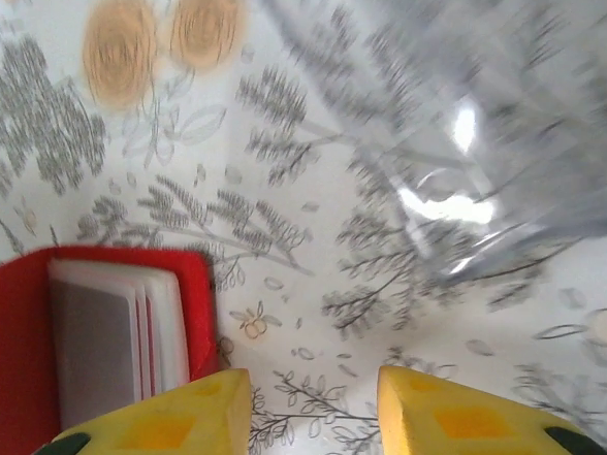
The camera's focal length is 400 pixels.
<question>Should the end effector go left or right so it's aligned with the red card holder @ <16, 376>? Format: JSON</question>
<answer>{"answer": "left"}</answer>
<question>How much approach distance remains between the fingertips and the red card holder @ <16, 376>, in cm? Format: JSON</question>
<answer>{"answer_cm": 3.4}</answer>
